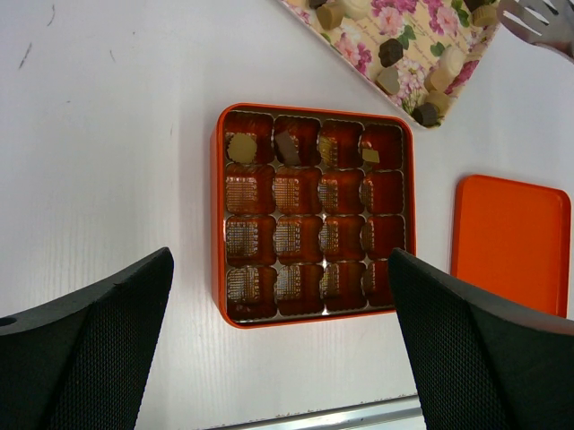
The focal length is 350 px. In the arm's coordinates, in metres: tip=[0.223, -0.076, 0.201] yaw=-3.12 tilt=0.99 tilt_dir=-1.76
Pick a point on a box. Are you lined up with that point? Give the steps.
Box: at (219, 225)
Going straight down, the gripper lands at: (229, 252)
Gap right in the image ~ -0.008 m
Gap up in the image ~ 0.021 m
Image right, in the arm's axes = (cos(yaw), sin(yaw)) = (cos(-3.12), sin(-3.12)) = (-1.000, -0.022)
Image up, in the arm's axes = (-sin(yaw), cos(yaw)) = (0.022, -1.000)
Move = gap right * image right + gap up * image up = -0.008 * (-1.000, -0.022) + 0.021 * (0.022, -1.000) = (0.008, -0.021) m
Target = tip + move = (0.223, -0.076) + (0.008, -0.021) = (0.231, -0.097) m
Distance to move = sqrt(0.008**2 + (-0.021)**2) = 0.022 m
Lined up (within 0.02 m)? 0.022 >= 0.02, so no
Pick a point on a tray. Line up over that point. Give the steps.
Tray: at (421, 27)
Going straight down, the gripper lands at: (229, 252)
Gap right in the image ~ 0.225 m
Gap up in the image ~ 0.256 m
Image right, in the arm's axes = (cos(yaw), sin(yaw)) = (cos(-3.12), sin(-3.12)) = (-1.000, -0.022)
Image up, in the arm's axes = (-sin(yaw), cos(yaw)) = (0.022, -1.000)
Move = gap right * image right + gap up * image up = 0.225 * (-1.000, -0.022) + 0.256 * (0.022, -1.000) = (-0.219, -0.261) m
Target = tip + move = (0.223, -0.076) + (-0.219, -0.261) = (0.004, -0.337) m
Distance to move = sqrt((-0.219)**2 + (-0.261)**2) = 0.341 m
Lined up already (within 0.02 m)? 0.341 >= 0.02, so no
